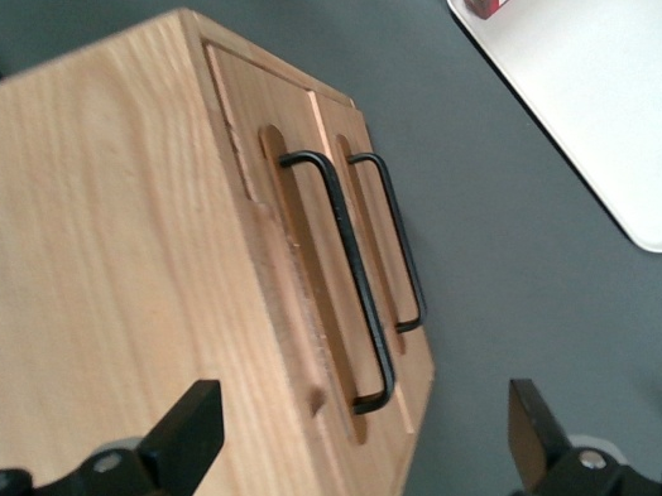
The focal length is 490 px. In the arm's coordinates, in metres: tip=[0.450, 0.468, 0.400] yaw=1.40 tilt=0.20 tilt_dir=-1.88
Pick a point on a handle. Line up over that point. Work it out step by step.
Handle: pixel (364, 404)
Going straight down, the gripper lands at: (458, 230)
Gap right in the picture ≈ -0.039 m
Gap up in the picture ≈ -0.077 m
Picture right, in the arm's axes = (cos(yaw), sin(yaw)) = (cos(1.40), sin(1.40)) = (0.170, 0.985)
Picture up, in the arm's axes = (-sin(yaw), cos(yaw)) = (-0.985, 0.170)
Move = gap right × picture right + gap up × picture up = -0.039 × (0.170, 0.985) + (-0.077) × (-0.985, 0.170) = (0.069, -0.052) m
Goal = tip + move = (0.450, 0.468) + (0.069, -0.052) = (0.519, 0.416) m
Distance to move = √(0.069² + (-0.052)²) = 0.086 m
Lined up already (within 0.02 m)? 0.086 ≥ 0.02, so no
